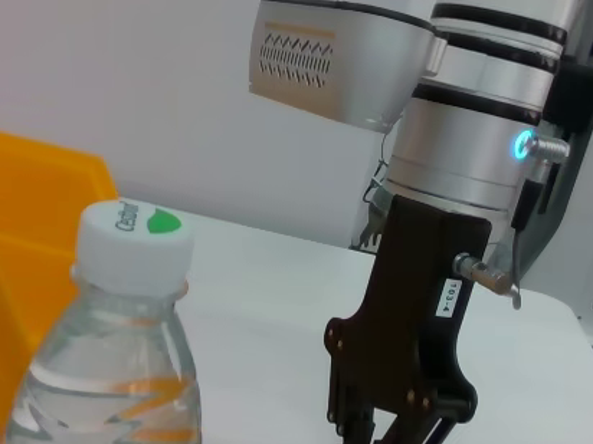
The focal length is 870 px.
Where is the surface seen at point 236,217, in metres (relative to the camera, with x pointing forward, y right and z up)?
(0.854, -0.058, 0.004)

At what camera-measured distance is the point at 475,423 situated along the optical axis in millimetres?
550

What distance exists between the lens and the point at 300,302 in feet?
2.20

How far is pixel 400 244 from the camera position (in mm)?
381

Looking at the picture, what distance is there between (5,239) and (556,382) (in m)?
0.39

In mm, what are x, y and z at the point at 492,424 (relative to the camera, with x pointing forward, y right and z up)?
(553, 121, -126)

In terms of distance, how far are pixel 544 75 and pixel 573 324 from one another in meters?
0.43

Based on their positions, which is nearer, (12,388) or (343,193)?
(12,388)

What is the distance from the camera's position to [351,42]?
349 mm

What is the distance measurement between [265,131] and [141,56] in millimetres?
134

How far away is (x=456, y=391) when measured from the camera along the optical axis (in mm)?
381

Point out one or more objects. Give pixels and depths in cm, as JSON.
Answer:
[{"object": "pale wall", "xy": [141, 49], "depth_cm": 81.0}]

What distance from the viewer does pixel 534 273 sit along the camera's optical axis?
209.3cm

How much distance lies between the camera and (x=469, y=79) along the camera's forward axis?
1.181ft

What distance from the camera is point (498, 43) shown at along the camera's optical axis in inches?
14.00

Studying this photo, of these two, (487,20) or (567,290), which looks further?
(567,290)

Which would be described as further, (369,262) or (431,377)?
(369,262)

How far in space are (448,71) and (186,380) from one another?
181mm
